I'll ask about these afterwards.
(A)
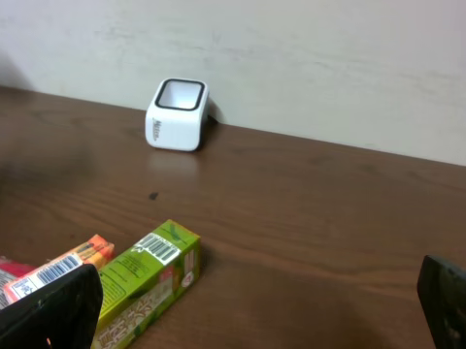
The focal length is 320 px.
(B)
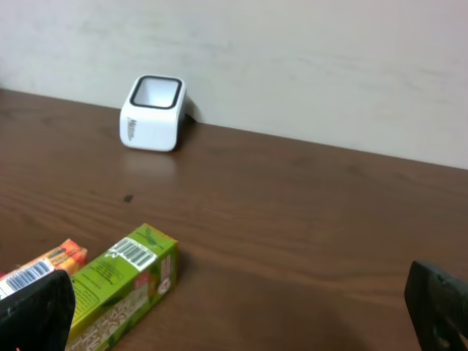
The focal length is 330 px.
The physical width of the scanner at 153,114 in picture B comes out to eighty-nine millimetres.
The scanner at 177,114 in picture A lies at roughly four hundred seventy-six millimetres from the camera.
